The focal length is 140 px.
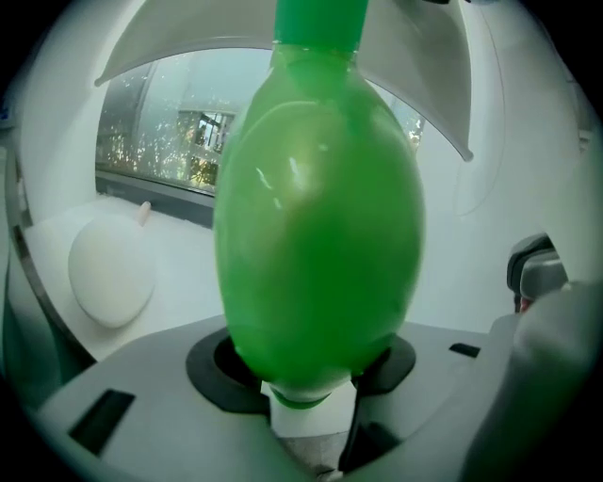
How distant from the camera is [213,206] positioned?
278 mm

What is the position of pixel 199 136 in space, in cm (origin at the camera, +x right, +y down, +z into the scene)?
(-34.9, -35.3, 35.6)

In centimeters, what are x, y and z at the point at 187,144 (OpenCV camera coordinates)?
(-39.9, -33.7, 36.1)

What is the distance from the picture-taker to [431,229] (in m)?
0.236

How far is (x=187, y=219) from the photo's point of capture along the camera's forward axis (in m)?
0.272

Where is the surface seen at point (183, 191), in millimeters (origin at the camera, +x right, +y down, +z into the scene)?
(-313, -130, 300)

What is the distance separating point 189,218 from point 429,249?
51.9cm

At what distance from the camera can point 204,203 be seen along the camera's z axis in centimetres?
27.6

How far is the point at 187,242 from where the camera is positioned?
230 millimetres

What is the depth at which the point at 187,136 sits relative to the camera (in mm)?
349

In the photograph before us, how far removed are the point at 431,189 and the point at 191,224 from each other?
1.792 ft

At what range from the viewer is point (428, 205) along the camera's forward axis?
9.92 inches

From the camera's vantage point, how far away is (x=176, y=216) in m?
0.267

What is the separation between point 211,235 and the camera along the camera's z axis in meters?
0.270
